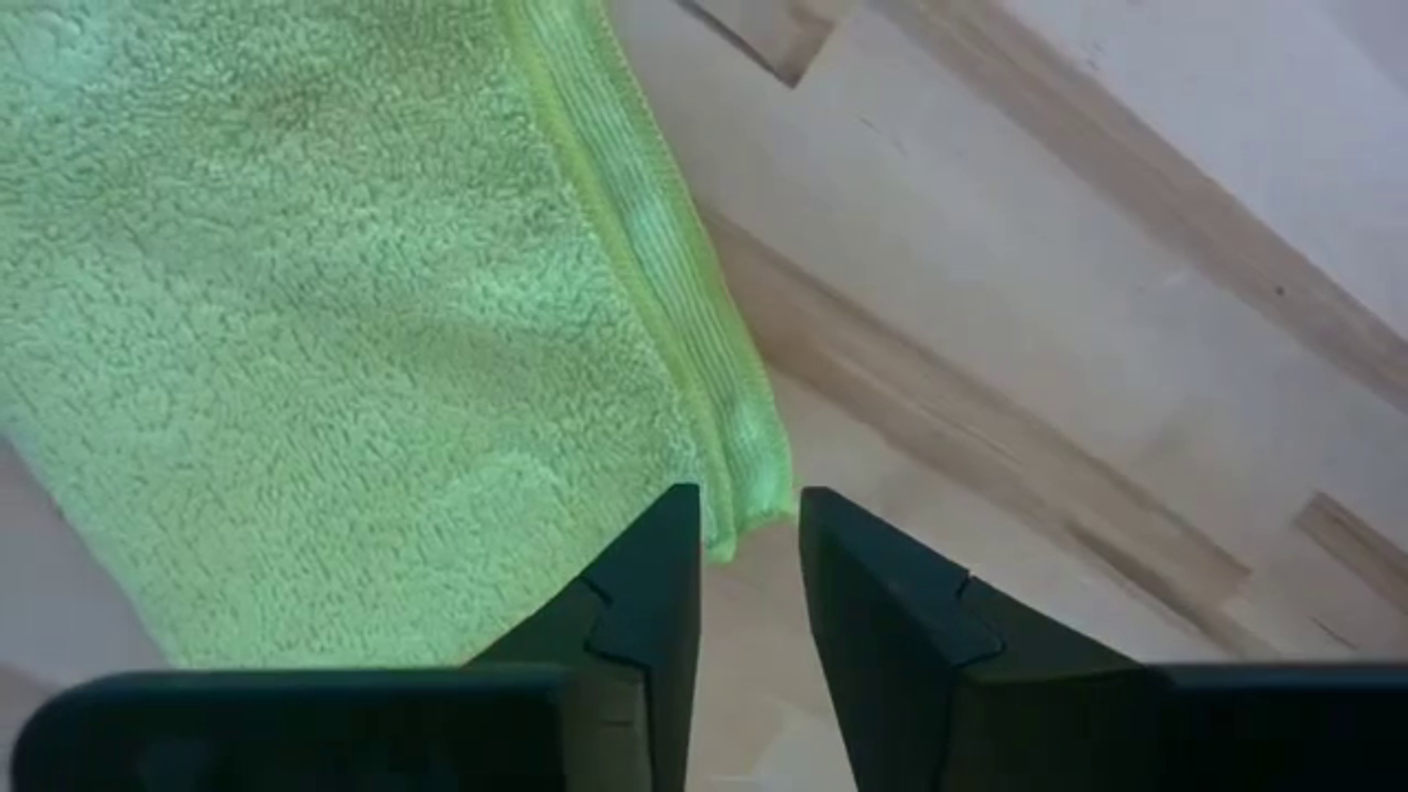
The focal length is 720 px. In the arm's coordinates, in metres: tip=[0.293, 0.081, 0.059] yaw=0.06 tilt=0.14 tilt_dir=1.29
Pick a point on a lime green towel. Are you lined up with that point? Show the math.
Lime green towel: at (379, 359)
Where the gripper would land: (731, 414)
Offset right in the picture ≈ -0.082 m
Offset up in the picture ≈ 0.013 m
Picture right, in the arm's axes = (cos(yaw), sin(yaw)) = (cos(0.06), sin(0.06)) = (0.998, 0.060)
Picture up, in the arm's axes = (-sin(yaw), cos(yaw)) = (-0.060, 0.998)
Move = offset right × picture right + offset up × picture up = -0.082 × (0.998, 0.060) + 0.013 × (-0.060, 0.998) = (-0.083, 0.008) m
New position = tip + move = (0.293, 0.081) + (-0.083, 0.008) = (0.210, 0.089) m
Distance to move = √((-0.083)² + 0.008²) = 0.083 m
Lined up (within 0.02 m)? 0.083 ≥ 0.02, so no
